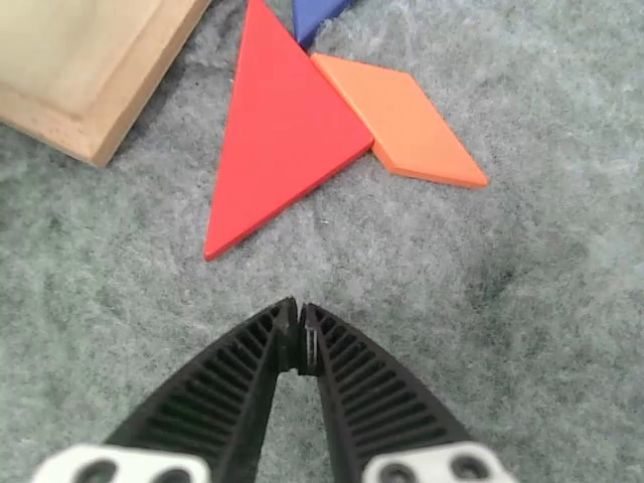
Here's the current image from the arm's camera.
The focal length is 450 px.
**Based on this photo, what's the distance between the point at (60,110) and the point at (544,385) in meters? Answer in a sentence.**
From the point at (60,110) to the point at (544,385) it is 0.183 meters.

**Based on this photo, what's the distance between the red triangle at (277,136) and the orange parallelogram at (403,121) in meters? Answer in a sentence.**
From the red triangle at (277,136) to the orange parallelogram at (403,121) it is 0.044 meters.

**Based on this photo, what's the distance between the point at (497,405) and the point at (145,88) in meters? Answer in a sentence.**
From the point at (497,405) to the point at (145,88) it is 0.155 meters.

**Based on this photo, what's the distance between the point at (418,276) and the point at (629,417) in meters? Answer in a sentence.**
From the point at (418,276) to the point at (629,417) it is 0.088 meters.

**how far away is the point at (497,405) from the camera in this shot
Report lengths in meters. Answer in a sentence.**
From the viewpoint of this photo, the point at (497,405) is 0.152 meters away.

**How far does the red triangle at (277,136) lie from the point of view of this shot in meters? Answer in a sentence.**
The estimated depth of the red triangle at (277,136) from the camera is 0.147 meters.

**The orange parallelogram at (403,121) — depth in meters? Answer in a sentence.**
In this image, the depth of the orange parallelogram at (403,121) is roughly 0.158 meters.

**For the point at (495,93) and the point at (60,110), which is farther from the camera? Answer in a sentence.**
Between the point at (495,93) and the point at (60,110), the one lying at greater depth is the point at (495,93).

